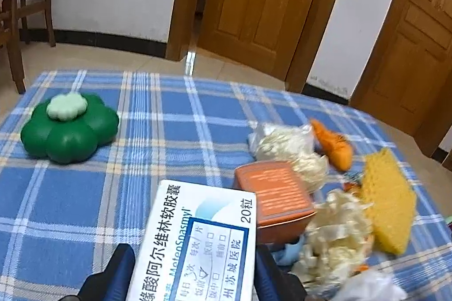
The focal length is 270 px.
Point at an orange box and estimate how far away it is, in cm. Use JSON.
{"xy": [286, 208], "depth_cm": 16.1}
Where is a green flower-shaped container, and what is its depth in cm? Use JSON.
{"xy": [65, 142], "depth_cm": 20.7}
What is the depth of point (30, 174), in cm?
20.3
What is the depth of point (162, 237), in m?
0.110
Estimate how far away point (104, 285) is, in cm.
8.1
